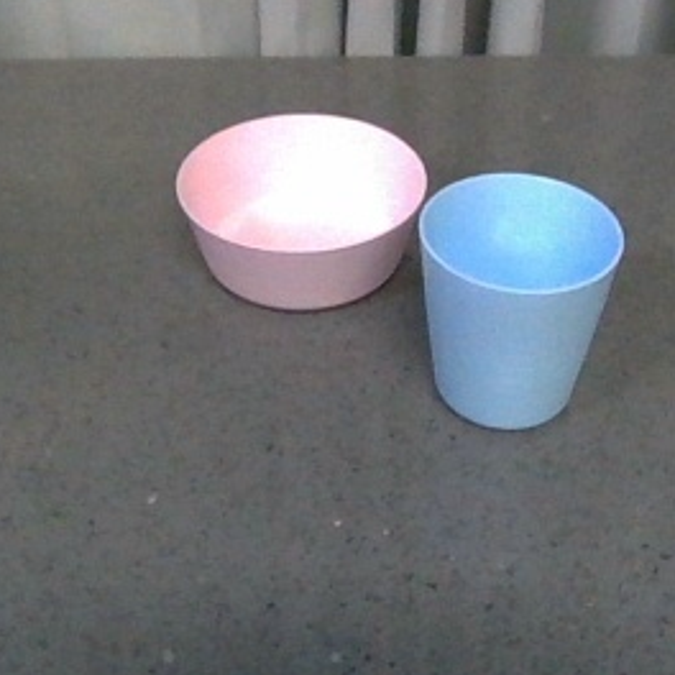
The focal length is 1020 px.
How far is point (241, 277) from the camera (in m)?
0.473
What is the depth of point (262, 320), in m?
0.474
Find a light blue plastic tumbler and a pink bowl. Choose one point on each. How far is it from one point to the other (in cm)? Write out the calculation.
Light blue plastic tumbler: pixel (520, 249), depth ≈ 42.8 cm
Pink bowl: pixel (297, 203), depth ≈ 54.1 cm
Gap in the image plane ≈ 9.7 cm
Depth gap = 54.1 - 42.8 = 11.3 cm
Total distance = √(gap in the image plane² + depth gap²) = √(9.7² + 11.3²) = 14.9 cm
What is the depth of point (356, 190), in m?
0.532
